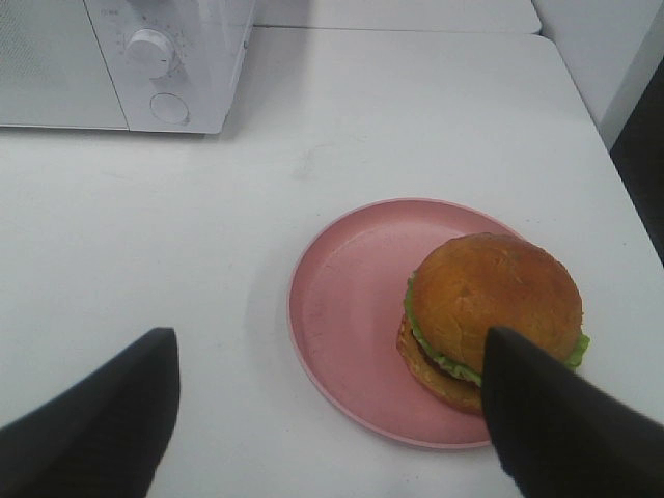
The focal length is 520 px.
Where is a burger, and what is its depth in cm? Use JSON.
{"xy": [494, 305], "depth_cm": 29.7}
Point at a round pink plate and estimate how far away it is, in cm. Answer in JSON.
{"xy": [342, 312], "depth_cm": 40.3}
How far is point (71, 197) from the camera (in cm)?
48.6
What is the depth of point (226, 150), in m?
0.53
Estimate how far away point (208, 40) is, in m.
0.45
